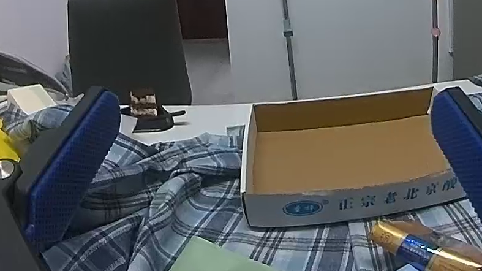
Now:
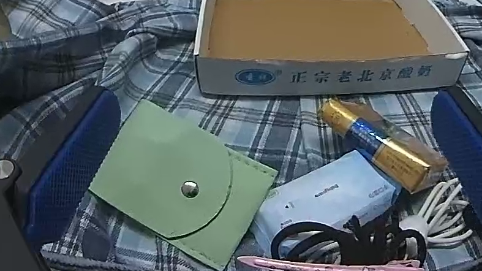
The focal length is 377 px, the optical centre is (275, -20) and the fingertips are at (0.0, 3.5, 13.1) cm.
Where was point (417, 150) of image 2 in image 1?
[470, 254]
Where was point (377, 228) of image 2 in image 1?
out of view
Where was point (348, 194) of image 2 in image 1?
out of view
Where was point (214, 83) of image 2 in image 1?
[262, 217]
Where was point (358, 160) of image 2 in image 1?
out of view
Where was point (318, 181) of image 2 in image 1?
out of view
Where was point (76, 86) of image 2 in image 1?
[124, 223]
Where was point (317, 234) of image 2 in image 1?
out of view
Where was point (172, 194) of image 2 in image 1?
out of view
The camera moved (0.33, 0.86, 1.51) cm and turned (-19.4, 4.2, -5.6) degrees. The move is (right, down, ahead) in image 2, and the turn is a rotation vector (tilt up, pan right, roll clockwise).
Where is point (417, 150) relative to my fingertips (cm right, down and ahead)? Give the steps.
In image 1: (470, 254)
Lens distortion: too large to triangulate
Depth ≈ 20.5 cm
Right of the camera ≈ 8.8 cm
Down from the camera ≈ 10.6 cm
From the fingertips = (right, down, depth) - fingertips = (8.8, 10.6, 20.5) - (0.0, 3.5, 13.1) = (8.8, 7.1, 7.4) cm
Would closing now pinch that exact spot? no
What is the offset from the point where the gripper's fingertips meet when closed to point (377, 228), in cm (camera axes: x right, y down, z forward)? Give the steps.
In image 1: out of view, so can't triangulate
Depth ≈ 15.2 cm
Right of the camera ≈ 5.0 cm
Down from the camera ≈ 12.3 cm
From the fingertips = (right, down, depth) - fingertips = (5.0, 12.3, 15.2) - (0.0, 3.5, 13.1) = (5.0, 8.8, 2.1) cm
Would closing now pinch that exact spot? no
